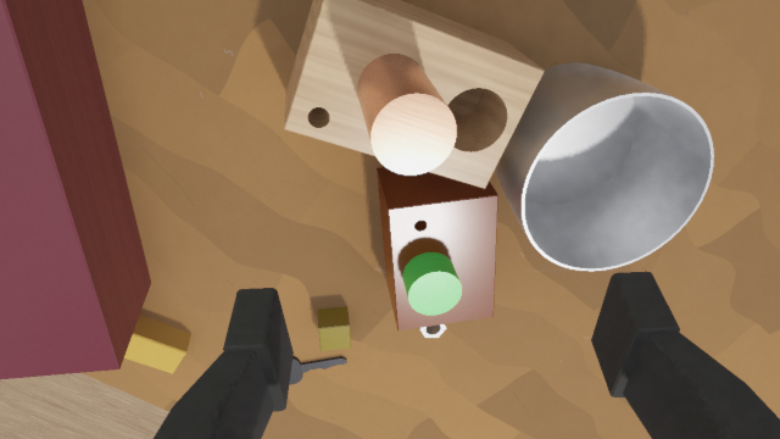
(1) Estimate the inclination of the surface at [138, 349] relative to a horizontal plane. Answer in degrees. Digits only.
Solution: 0
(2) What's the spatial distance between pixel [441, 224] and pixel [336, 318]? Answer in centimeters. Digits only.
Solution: 11.0
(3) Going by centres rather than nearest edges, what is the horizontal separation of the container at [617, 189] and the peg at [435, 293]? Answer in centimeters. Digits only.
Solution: 10.3
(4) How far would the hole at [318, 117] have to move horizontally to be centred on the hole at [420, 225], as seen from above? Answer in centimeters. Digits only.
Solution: 8.0
